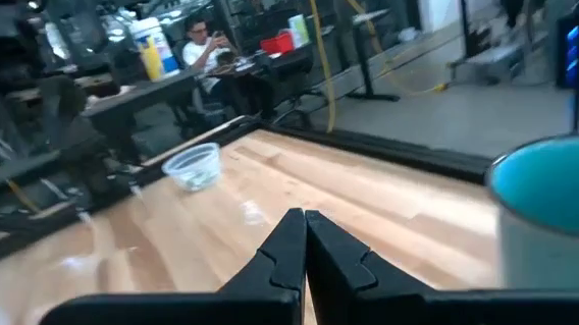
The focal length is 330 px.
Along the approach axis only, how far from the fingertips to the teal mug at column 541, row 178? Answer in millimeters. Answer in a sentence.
Depth-wise, along the approach, the teal mug at column 541, row 178 lies in front of the fingers by 104 millimeters.
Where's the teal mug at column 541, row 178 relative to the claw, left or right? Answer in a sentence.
To bring the tool in line with the teal mug at column 541, row 178, nudge it right.
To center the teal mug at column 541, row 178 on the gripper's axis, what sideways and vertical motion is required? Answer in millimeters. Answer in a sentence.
In gripper coordinates, pointing the fingers straight at the teal mug at column 541, row 178 calls for a shift of 165 millimeters to the right and 29 millimeters down.
